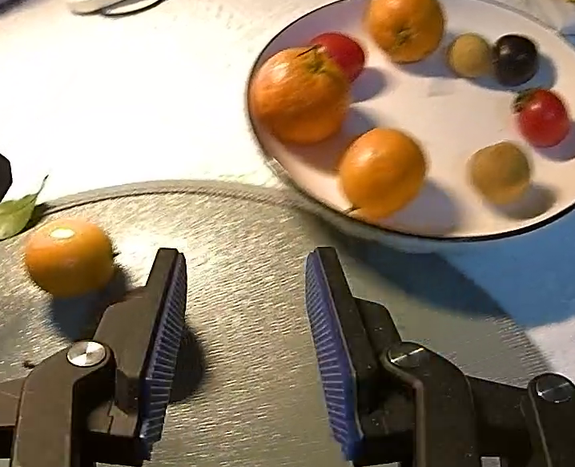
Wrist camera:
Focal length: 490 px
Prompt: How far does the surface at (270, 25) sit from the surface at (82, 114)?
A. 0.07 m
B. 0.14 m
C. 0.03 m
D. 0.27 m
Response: B.

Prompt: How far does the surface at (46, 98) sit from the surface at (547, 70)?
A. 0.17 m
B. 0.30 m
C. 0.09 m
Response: B.

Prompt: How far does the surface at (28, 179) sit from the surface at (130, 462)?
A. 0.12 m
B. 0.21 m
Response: B.

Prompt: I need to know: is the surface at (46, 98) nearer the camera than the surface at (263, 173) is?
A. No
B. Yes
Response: A.

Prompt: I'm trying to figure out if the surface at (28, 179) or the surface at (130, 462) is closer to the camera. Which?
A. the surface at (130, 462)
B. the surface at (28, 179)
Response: A.

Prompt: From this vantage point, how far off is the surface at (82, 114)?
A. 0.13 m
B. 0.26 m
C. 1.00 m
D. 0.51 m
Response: B.

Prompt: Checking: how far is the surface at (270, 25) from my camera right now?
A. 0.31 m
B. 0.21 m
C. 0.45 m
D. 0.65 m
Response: A.

